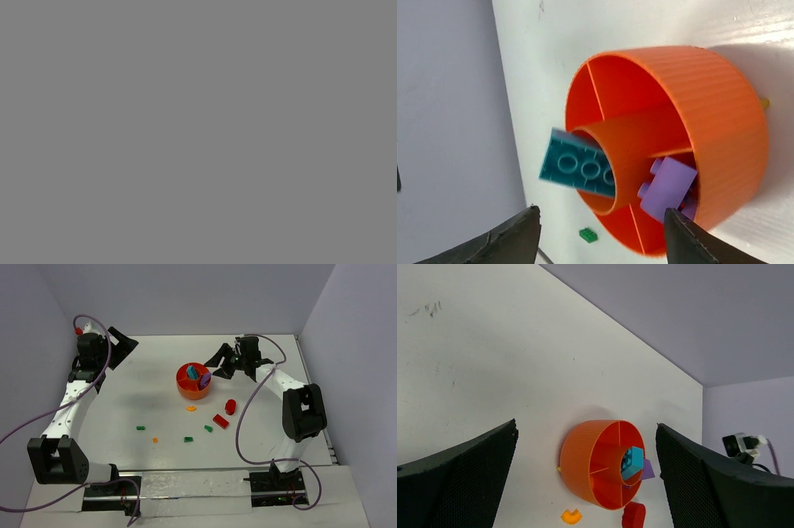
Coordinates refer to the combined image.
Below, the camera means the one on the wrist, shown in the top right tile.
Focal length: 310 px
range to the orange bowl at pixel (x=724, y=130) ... 17.4 cm.
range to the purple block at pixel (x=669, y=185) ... 16.0 cm.
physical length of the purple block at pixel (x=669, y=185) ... 3.2 cm.
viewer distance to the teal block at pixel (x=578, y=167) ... 20.9 cm.
